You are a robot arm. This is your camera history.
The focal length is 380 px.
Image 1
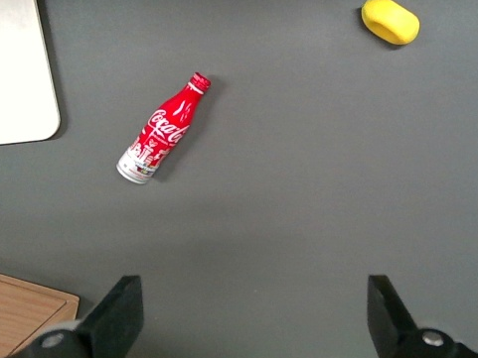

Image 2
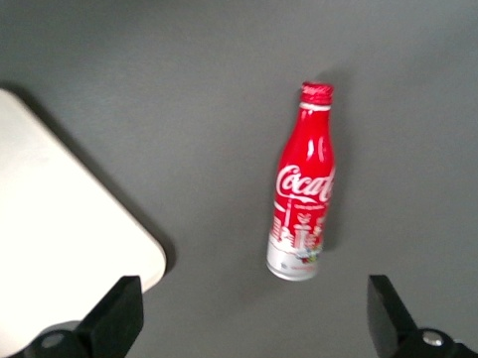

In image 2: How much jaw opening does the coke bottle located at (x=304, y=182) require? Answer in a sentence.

That'd be about 5.0 centimetres.

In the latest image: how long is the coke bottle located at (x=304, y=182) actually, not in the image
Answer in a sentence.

My estimate is 18.6 centimetres.

